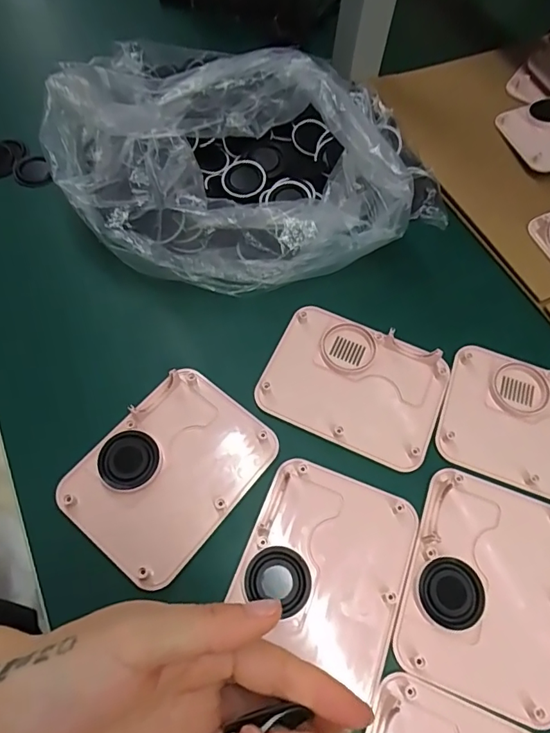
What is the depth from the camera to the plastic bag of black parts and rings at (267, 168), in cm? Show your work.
Opposite edges: (48, 160), (436, 181)
Real span across the view ≈ 31.6 cm
Span in the image = sqrt((436 - 48)^2 + (181 - 160)^2) = 389 px
Focal length ≈ 480 px
Depth = focal length * real span / span in the image = 480 * 31.6 / 389 = 39.0 cm
